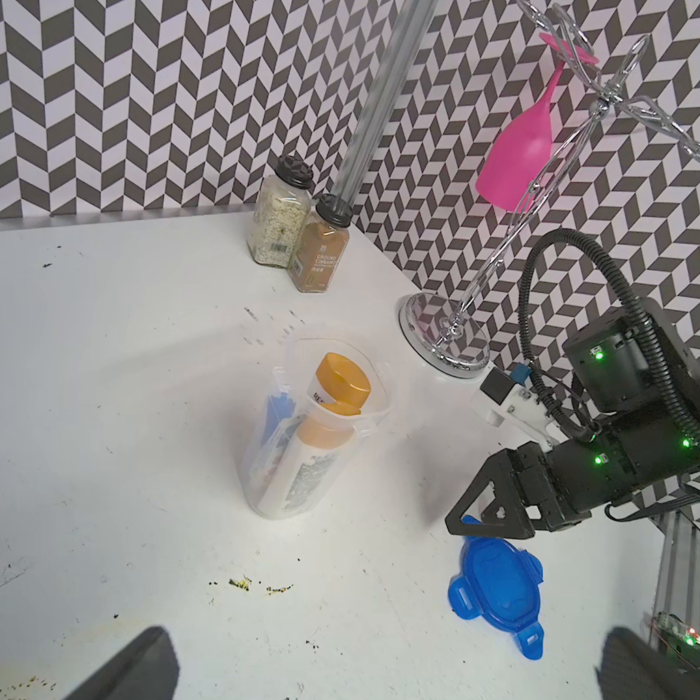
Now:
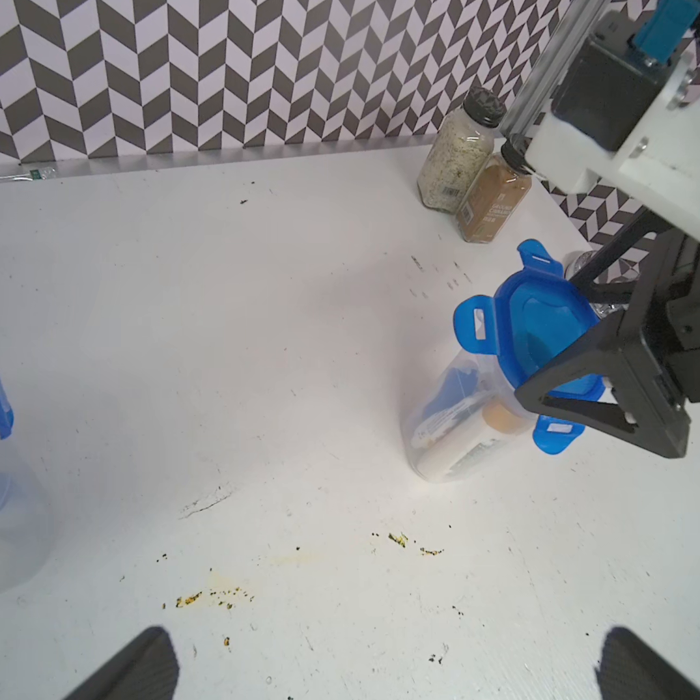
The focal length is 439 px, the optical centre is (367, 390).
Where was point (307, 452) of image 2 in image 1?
[129, 509]
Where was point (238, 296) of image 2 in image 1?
[43, 357]
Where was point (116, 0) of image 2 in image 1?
out of view
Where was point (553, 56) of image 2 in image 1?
[363, 138]
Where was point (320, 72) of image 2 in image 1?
[132, 145]
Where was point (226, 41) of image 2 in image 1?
[16, 110]
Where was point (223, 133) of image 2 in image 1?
[26, 200]
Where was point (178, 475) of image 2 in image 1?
out of view
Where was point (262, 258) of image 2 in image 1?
[74, 317]
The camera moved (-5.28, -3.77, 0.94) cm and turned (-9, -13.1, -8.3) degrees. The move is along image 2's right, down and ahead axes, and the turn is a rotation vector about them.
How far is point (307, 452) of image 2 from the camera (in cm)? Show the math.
Same point in image 1: (129, 509)
Lens distortion: small
Corrected for the turn = (129, 509) rotated by (9, 13.1, 8.3) degrees = (242, 406)
Shift in x = 242 - 307 = -65 px
Pixels from centre = 242 - 367 = -125 px
Depth = (focal length * move right - pixels from centre * move ahead) / shift = (439 * (-5.28) - (-125) * 0.94) / (-65) = (-2317.92 - (-117.5)) / (-65) = -2200.42 / (-65) = 33.9 cm
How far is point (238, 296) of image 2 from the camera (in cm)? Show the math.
Same point in image 1: (43, 357)
Lens distortion: small
Corrected for the turn = (43, 357) rotated by (9, 13.1, 8.3) degrees = (182, 259)
Shift in x = 182 - 238 = -56 px
Pixels from centre = 182 - 367 = -185 px
Depth = (focal length * move right - pixels from centre * move ahead) / shift = (439 * (-5.28) - (-185) * 0.94) / (-56) = (-2317.92 - (-173.9)) / (-56) = -2144.02 / (-56) = 38.3 cm
